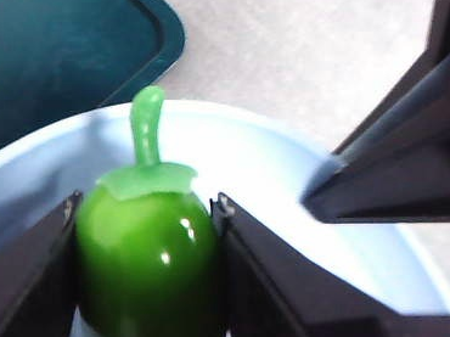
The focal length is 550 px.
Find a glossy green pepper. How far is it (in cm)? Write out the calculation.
Position in the image: (148, 248)
Opposite edges: (78, 247), (218, 236)
Size in pixels = sqrt((218 - 78)^2 + (247 - 236)^2) = 140 px
Physical size ≈ 2.8 cm
Distance from the camera = focal length * physical size / size in pixels = 550 * 2.8 / 140 = 11.0 cm
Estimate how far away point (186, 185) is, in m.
0.114
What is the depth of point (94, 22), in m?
0.302
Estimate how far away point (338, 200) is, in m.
0.189
